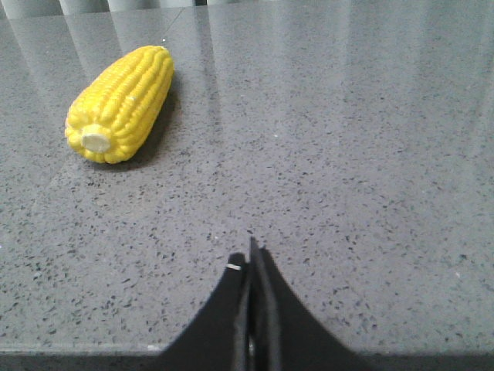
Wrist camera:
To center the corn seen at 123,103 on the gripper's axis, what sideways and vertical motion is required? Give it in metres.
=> left: 0.082 metres, up: 0.029 metres
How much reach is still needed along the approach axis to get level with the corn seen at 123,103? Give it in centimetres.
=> 14.6 centimetres
